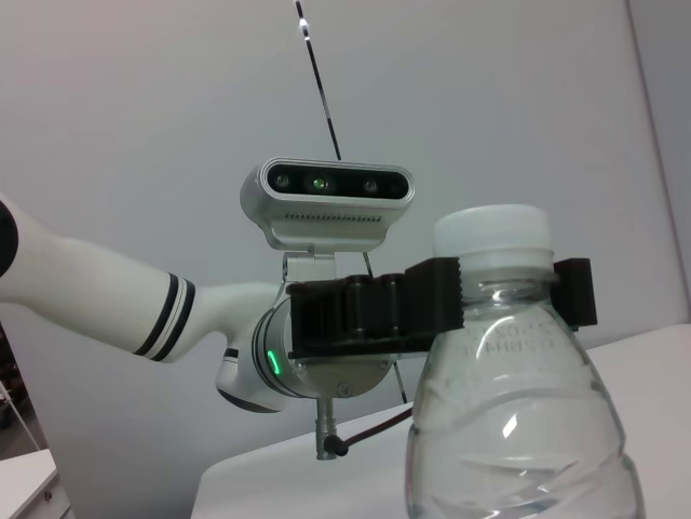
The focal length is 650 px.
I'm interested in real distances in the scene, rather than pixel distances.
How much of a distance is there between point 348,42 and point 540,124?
0.787 ft

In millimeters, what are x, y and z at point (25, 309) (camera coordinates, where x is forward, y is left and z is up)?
(727, 361, -54)

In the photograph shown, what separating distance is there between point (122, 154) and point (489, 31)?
435mm

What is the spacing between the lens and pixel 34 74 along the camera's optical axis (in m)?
0.72

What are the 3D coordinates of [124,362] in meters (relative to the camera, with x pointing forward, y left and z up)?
(0.740, 0.256, -0.114)

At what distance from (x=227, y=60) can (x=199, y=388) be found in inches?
14.72

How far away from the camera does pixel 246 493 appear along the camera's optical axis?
2.134ft

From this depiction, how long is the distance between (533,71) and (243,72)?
33.0 centimetres

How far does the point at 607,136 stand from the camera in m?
0.76

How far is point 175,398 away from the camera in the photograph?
0.75 meters

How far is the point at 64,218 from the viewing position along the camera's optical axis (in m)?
0.74

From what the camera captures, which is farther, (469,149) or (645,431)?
(469,149)

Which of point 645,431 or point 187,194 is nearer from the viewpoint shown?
point 645,431

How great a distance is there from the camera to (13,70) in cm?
71.8

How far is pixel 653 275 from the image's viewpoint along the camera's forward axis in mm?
782

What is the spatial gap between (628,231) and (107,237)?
1.983 feet

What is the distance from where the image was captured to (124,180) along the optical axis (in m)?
0.74

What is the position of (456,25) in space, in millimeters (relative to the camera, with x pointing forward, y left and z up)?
(742, -116, 265)

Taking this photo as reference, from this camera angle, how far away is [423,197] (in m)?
0.77

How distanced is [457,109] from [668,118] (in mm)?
227
